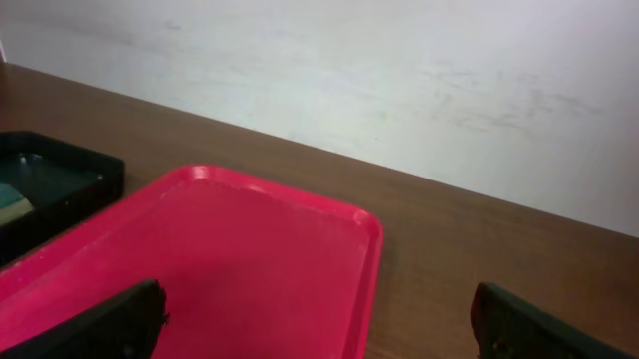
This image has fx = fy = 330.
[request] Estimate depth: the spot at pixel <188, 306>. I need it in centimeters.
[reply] 28.8 cm.
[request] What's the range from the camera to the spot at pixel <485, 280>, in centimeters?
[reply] 38.5 cm.
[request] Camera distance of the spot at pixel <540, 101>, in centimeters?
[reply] 50.7 cm.
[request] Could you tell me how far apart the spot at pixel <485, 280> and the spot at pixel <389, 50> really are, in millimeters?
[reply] 385 mm.
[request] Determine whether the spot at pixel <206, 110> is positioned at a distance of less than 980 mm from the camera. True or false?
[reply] True.
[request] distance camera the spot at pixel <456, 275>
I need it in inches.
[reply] 15.2 in.
